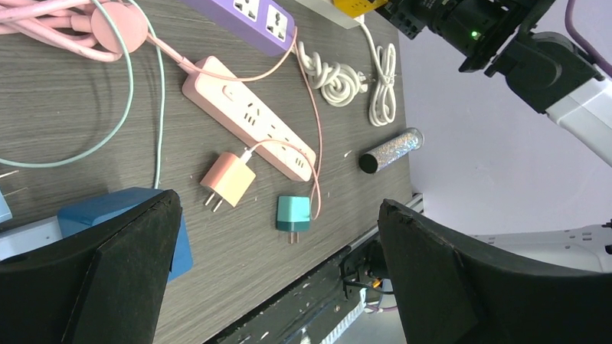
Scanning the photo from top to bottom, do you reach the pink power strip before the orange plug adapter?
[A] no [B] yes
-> B
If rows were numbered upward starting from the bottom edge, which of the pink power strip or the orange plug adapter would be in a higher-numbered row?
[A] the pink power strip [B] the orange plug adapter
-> A
